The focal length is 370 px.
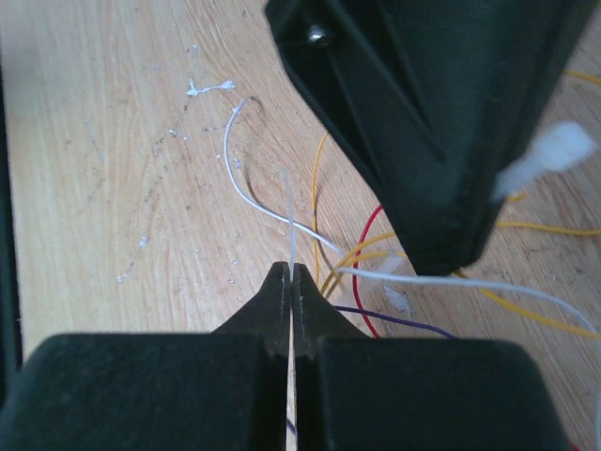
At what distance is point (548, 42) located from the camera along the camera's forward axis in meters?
0.069

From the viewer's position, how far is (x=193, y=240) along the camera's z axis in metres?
0.231

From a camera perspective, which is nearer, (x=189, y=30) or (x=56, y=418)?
(x=56, y=418)

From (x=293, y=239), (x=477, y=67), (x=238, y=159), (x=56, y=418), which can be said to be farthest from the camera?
(x=238, y=159)

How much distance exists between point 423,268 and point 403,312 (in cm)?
8.2

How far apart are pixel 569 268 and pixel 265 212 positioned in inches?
6.05

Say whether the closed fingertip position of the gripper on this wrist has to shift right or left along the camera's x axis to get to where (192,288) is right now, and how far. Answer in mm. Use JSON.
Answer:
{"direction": "left", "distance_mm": 61}

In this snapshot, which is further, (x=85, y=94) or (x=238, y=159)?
(x=85, y=94)

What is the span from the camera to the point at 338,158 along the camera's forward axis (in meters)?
0.212

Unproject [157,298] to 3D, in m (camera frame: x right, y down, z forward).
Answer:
(-0.091, 0.044, 0.229)

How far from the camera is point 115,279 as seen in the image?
0.800 ft

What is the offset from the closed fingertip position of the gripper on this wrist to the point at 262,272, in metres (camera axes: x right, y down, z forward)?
(-0.017, 0.008, 0.060)

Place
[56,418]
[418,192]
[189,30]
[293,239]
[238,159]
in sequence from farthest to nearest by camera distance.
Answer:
[189,30]
[238,159]
[293,239]
[418,192]
[56,418]

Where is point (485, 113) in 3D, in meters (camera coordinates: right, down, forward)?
(0.035, -0.022, 0.071)

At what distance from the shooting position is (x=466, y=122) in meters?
0.075

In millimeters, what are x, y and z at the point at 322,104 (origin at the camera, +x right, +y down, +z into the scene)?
(5, -33, 99)

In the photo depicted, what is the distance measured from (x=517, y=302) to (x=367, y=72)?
130 millimetres

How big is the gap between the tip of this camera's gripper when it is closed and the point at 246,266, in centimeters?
7.0

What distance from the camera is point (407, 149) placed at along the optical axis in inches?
3.56

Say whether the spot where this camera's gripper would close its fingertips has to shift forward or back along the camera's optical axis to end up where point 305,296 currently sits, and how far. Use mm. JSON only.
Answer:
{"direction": "back", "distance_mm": 45}

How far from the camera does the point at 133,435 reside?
0.093 feet

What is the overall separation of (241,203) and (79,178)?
0.149 metres

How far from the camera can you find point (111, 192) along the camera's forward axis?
267 mm

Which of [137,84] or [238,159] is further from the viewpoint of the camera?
[137,84]

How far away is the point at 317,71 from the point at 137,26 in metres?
0.284

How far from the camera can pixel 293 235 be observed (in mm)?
207

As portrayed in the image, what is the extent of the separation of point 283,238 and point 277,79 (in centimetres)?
10.9
